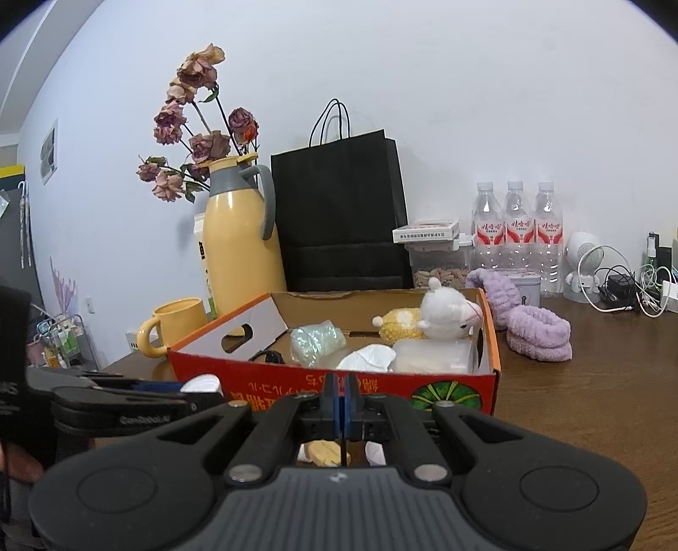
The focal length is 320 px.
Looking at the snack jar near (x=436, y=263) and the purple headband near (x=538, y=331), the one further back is the snack jar.
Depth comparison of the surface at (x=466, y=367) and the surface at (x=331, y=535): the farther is the surface at (x=466, y=367).
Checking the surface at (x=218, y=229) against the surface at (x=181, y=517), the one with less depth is the surface at (x=181, y=517).
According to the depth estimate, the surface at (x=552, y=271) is 51.0 cm from the camera.
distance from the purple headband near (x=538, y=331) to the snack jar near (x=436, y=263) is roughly 23.8 cm
